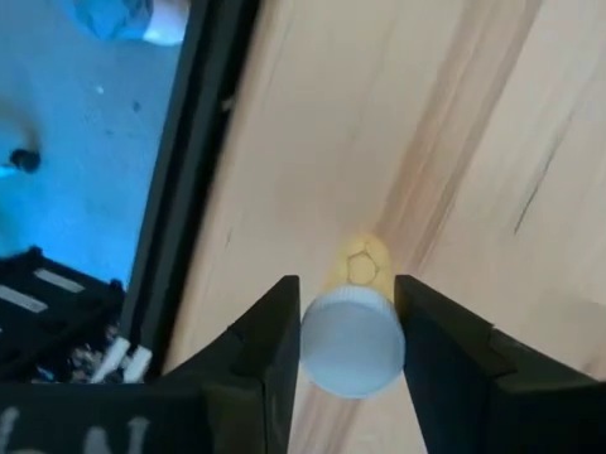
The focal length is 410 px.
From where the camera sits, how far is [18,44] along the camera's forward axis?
1.098 m

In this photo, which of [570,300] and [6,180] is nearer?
[570,300]

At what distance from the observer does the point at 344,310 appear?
92 mm

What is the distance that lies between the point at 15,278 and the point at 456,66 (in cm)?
38.4

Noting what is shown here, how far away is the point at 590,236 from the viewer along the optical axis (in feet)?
0.489

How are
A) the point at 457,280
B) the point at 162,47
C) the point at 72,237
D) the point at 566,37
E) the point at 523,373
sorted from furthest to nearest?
the point at 72,237, the point at 162,47, the point at 457,280, the point at 566,37, the point at 523,373

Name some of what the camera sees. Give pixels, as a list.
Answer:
- small yellowish medicine bottle [361, 267]

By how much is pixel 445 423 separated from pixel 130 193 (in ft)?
3.841

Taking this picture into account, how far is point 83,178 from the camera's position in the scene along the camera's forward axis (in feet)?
3.798

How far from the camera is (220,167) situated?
177 millimetres

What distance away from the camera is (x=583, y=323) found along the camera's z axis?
6.16 inches

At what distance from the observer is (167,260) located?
0.615 feet

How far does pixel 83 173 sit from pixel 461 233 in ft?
3.967

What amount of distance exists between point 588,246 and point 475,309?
48 mm

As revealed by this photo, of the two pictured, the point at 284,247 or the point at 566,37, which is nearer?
the point at 566,37

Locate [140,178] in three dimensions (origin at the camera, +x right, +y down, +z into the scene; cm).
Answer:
(-43.5, -13.1, 111.1)

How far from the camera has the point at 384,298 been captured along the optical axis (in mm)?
96

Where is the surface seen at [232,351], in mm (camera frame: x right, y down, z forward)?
(-11, 20, 65)
